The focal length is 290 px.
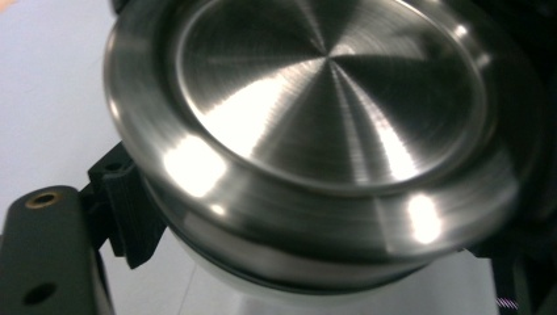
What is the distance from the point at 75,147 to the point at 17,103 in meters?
0.079

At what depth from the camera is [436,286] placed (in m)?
0.193

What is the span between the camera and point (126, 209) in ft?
0.246

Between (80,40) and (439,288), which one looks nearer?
(439,288)

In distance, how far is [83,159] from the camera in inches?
8.94

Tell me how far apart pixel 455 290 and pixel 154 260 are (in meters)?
0.205

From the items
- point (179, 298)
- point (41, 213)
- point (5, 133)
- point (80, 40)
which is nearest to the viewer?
point (41, 213)

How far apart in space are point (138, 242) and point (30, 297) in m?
0.033

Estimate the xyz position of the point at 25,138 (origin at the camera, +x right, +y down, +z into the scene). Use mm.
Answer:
(-209, -16, 234)

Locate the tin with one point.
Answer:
[315, 124]

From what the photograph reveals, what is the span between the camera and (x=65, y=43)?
0.292 m

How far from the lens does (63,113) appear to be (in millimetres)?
248

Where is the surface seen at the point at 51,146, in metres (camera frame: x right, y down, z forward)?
(-0.186, -0.009, 0.231)

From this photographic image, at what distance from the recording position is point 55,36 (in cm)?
29.6

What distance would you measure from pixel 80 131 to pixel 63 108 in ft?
0.112

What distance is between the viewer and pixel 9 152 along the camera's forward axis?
226mm

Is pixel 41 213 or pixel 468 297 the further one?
pixel 468 297

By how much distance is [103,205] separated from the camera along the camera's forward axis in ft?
0.250
